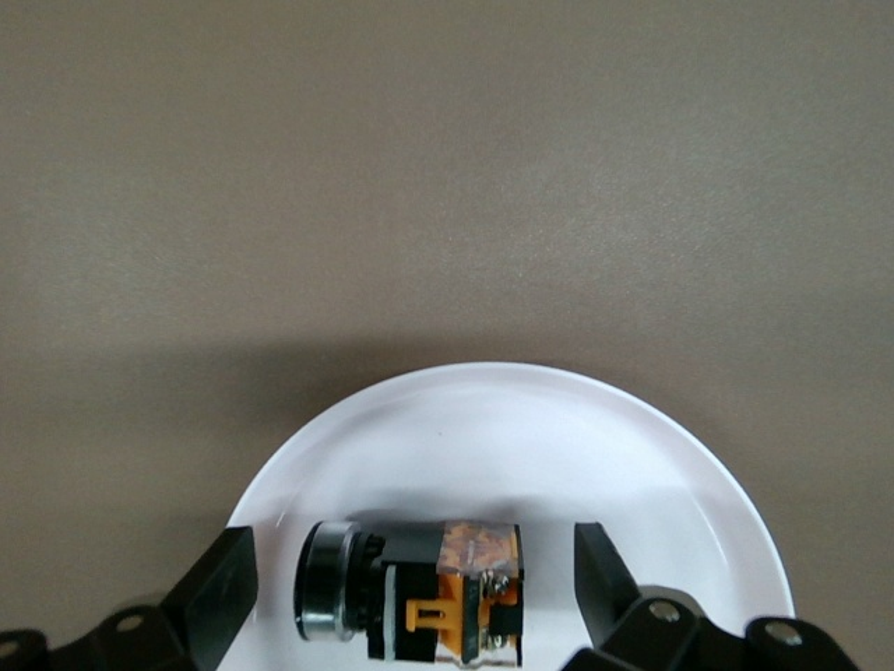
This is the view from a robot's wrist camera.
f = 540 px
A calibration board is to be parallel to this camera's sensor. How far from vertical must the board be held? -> roughly 85°
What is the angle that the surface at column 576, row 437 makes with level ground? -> roughly 11°
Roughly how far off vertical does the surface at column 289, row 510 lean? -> roughly 70°
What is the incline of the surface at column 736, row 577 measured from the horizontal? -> roughly 27°
